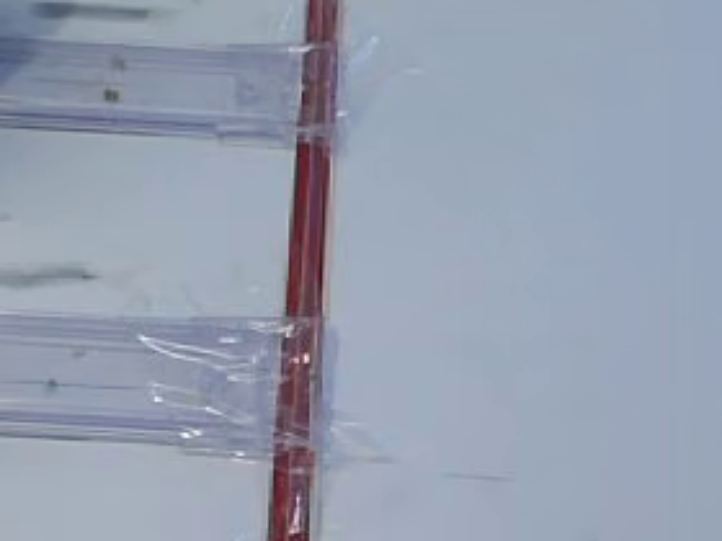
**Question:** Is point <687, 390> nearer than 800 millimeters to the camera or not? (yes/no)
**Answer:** Yes

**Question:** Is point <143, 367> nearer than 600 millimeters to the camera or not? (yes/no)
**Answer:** Yes

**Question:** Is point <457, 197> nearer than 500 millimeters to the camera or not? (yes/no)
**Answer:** Yes

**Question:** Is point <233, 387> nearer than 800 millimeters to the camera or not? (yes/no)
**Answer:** Yes

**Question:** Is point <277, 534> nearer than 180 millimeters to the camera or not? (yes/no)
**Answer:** No

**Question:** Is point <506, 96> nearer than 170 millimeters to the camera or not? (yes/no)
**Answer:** No

